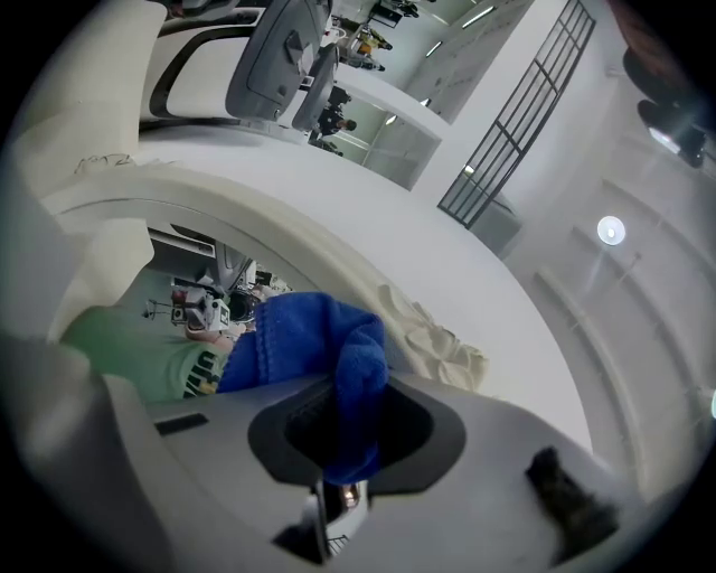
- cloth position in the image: (324,347)
